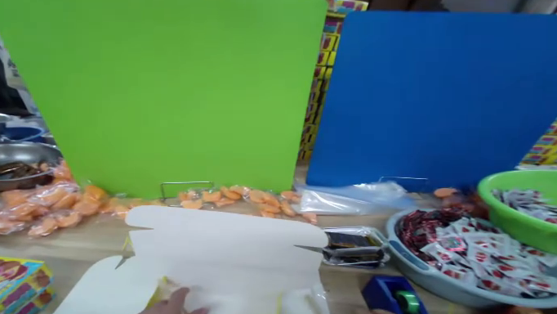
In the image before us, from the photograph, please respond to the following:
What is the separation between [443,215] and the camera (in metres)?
0.64

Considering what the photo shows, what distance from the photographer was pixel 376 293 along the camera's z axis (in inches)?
16.76

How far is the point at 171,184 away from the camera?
0.72m

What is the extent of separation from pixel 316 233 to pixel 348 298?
0.879 ft

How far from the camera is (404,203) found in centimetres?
83.9

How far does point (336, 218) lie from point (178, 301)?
0.51 m

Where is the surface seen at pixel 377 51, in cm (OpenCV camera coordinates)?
(23.0, -32.3, 69.7)

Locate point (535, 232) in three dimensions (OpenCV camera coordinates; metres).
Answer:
(0.472, 0.190, 0.510)

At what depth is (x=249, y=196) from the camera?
716mm

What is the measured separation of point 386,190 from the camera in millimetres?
885

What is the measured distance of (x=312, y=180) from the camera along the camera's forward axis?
85.9 cm

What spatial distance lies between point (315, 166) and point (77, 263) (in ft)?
2.30

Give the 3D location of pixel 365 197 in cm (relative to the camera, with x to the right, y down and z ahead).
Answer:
(26.7, 17.1, 81.5)

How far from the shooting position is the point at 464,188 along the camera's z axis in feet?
2.90

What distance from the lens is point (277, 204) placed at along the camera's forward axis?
2.300 ft

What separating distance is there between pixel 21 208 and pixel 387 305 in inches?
32.19
